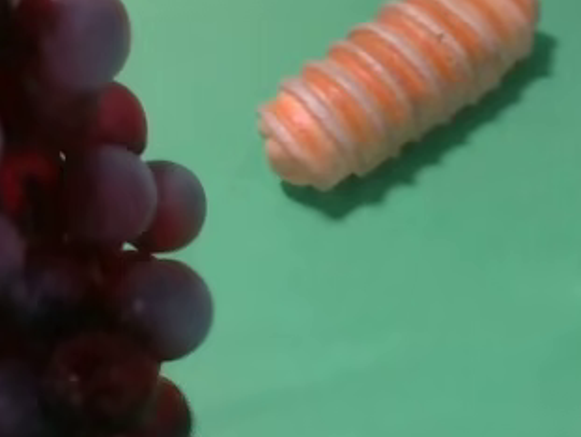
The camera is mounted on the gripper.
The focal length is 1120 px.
As seen in the photo, which lies farther from the camera: the surface at 512,419 or the surface at 243,234?
Answer: The surface at 243,234.
What depth does the camera see the surface at 561,254 at?
Answer: 0.441 m.
What's the depth of the surface at 322,178 in this frame?
Answer: 0.474 m.
Distance from the surface at 322,178 to the surface at 512,419?
Answer: 0.134 m.
If I drew a straight line from the surface at 288,210 to the surface at 243,234, how long would it be?
Answer: 0.022 m.
The surface at 288,210 — depth?
Answer: 0.493 m.
What depth would a depth sensor at the camera report for the surface at 391,189?
Answer: 0.486 m.
